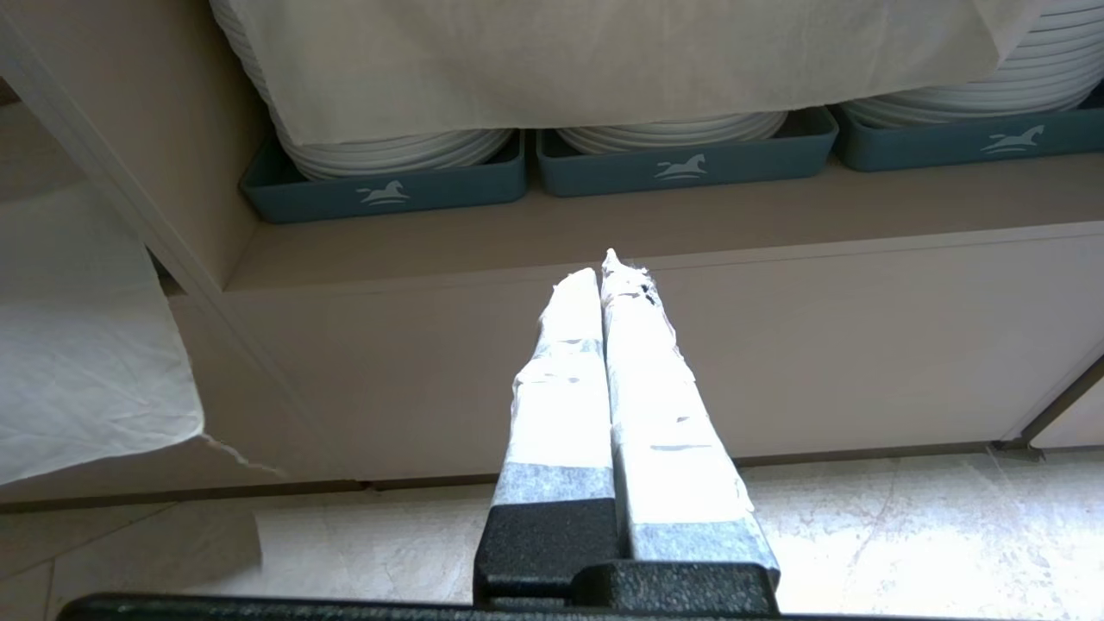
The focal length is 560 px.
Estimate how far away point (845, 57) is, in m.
0.404
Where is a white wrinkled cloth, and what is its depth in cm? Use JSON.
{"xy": [381, 67], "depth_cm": 38.6}
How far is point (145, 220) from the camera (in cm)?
40.3
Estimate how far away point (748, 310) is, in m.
0.475
